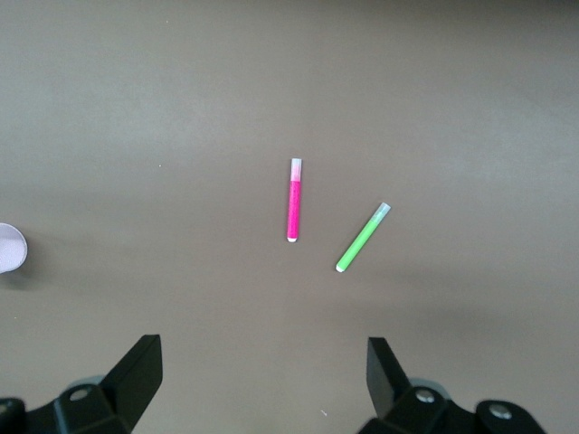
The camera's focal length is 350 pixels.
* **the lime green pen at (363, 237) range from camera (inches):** 22
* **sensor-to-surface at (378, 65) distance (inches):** 21
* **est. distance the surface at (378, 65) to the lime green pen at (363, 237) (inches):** 11
